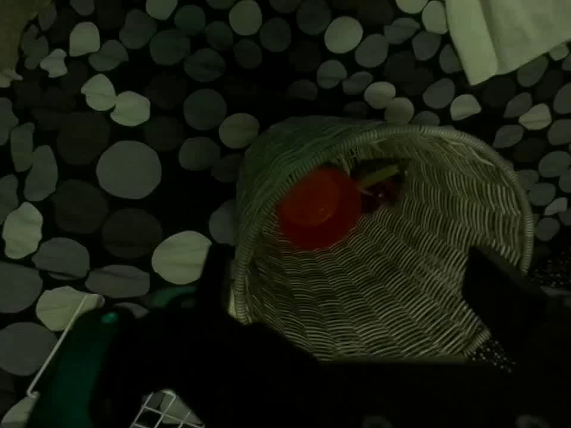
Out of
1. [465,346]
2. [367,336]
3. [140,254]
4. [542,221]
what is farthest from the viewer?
[542,221]

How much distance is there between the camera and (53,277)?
615 mm

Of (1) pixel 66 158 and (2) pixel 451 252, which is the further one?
(1) pixel 66 158

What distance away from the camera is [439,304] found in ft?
1.597

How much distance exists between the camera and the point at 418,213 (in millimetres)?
548

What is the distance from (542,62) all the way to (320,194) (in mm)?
353

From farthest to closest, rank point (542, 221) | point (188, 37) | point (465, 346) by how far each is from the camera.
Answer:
point (542, 221) → point (188, 37) → point (465, 346)

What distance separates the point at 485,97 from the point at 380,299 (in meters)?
0.325

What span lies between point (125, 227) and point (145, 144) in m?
0.121

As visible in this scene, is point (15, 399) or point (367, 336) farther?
point (15, 399)

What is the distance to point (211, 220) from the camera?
24.35 inches

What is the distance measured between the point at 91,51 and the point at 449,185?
0.489m

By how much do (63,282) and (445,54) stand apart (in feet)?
2.019

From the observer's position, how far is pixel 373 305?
0.536m

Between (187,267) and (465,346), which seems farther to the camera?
(187,267)

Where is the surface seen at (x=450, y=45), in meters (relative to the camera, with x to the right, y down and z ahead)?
(0.214, -0.220, 0.580)

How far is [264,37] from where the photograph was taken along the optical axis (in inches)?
21.33

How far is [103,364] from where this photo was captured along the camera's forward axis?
0.295 feet

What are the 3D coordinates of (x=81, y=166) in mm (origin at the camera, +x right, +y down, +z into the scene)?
(-279, -65, 584)

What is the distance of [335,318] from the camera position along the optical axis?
0.524m

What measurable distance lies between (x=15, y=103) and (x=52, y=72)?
114 mm

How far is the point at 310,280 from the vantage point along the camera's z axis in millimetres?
586

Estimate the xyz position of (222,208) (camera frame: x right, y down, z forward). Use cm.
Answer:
(-8.9, -0.7, 61.6)
